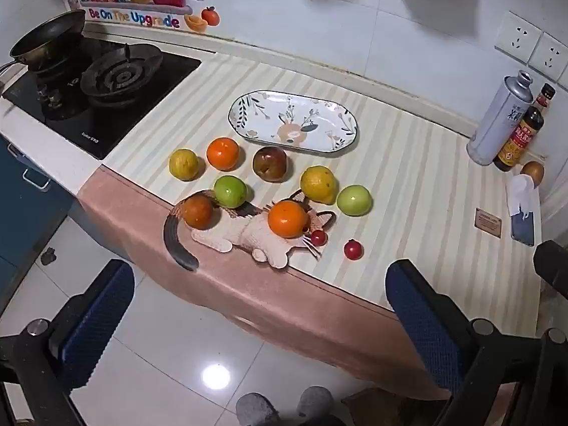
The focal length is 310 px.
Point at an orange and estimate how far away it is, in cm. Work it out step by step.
Position in the image: (288, 219)
Opposite edges: (274, 205), (302, 233)
Size in pixels = sqrt((302 - 274)^2 + (233 - 205)^2) = 40 px
Actual size ≈ 6.6 cm
Distance from the camera = focal length * actual size / size in pixels = 310 * 6.6 / 40 = 51.1 cm
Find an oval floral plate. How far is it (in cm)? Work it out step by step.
Position in the image: (305, 123)
Opposite edges: (229, 109), (356, 133)
Size in pixels = sqrt((356 - 229)^2 + (133 - 109)^2) = 129 px
Actual size ≈ 28.2 cm
Distance from the camera = focal length * actual size / size in pixels = 310 * 28.2 / 129 = 67.8 cm
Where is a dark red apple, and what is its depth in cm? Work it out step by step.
Position in the image: (271, 159)
Opposite edges: (252, 164), (287, 164)
Size in pixels = 287 - 252 = 35 px
Actual size ≈ 6.4 cm
Distance from the camera = focal length * actual size / size in pixels = 310 * 6.4 / 35 = 56.7 cm
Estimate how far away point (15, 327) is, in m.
1.05
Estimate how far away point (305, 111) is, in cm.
69.2
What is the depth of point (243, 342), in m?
1.09
